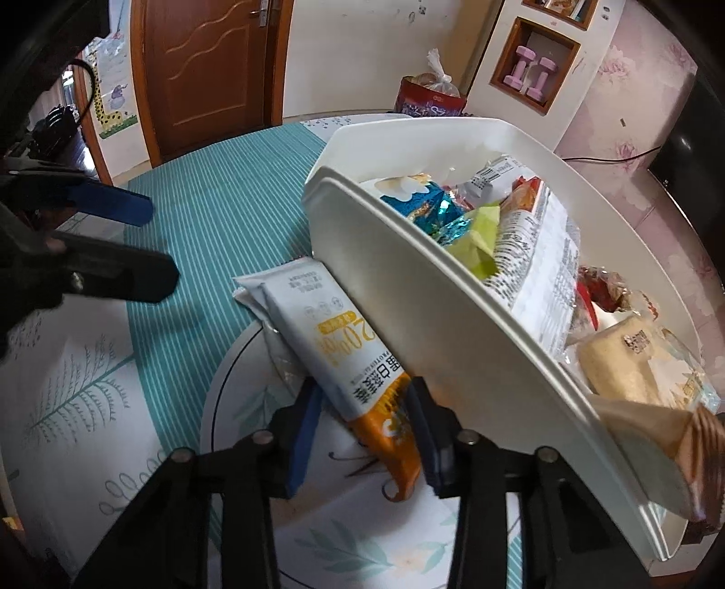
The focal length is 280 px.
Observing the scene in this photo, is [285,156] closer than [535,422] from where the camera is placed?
No

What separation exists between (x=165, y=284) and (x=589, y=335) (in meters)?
0.23

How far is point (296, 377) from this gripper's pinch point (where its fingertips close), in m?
0.04

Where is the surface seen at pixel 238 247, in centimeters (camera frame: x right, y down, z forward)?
(-8.8, -4.7, 17.9)

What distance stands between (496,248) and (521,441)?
0.09m

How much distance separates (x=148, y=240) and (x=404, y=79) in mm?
969

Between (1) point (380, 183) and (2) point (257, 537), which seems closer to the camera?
(2) point (257, 537)

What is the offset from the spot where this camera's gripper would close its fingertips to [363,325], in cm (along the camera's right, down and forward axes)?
(-0.1, -3.1, 0.0)

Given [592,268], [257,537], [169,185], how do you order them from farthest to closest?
[169,185], [592,268], [257,537]

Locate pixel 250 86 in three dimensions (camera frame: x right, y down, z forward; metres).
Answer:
(-0.762, -1.527, 1.294)

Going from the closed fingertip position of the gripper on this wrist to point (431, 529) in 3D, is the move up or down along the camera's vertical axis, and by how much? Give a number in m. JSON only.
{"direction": "down", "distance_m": 0.076}

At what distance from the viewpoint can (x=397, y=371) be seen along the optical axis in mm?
126

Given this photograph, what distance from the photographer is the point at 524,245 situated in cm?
11.9

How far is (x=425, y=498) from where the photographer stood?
118 mm

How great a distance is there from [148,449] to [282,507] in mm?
80

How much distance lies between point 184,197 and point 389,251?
0.22 m

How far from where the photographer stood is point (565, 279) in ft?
0.42

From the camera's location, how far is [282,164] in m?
0.24

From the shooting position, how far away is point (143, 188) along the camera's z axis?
0.20 m

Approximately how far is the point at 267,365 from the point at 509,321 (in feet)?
0.39

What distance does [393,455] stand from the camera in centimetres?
10.9

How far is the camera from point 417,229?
8.2cm

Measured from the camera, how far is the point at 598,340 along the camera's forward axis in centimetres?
12.8

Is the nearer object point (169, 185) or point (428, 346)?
point (428, 346)

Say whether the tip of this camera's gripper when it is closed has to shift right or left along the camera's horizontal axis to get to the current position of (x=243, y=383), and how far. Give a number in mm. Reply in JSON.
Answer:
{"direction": "left", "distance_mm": 64}

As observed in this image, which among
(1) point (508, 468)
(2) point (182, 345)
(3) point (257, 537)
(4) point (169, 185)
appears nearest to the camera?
(3) point (257, 537)

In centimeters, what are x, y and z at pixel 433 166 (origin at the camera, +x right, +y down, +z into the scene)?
(5.5, -11.5, 19.2)
